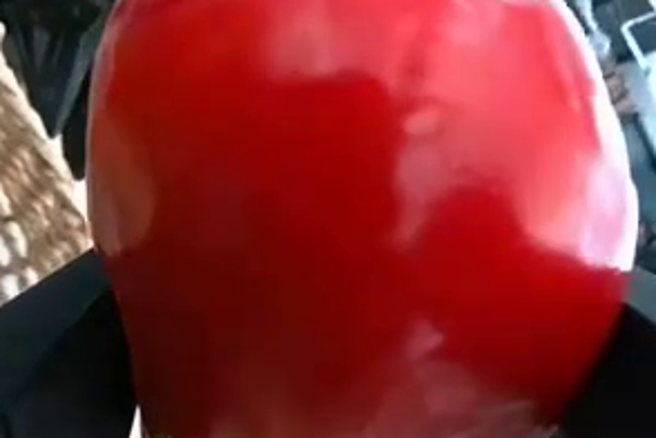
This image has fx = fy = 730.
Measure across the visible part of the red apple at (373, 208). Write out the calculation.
Physical size ≈ 5.8 cm
Endpoints: (92, 208), (634, 208)
Size in pixels = 634 - 92 = 542 px
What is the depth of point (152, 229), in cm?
7.1
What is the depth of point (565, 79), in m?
0.07
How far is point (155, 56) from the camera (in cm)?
7.1
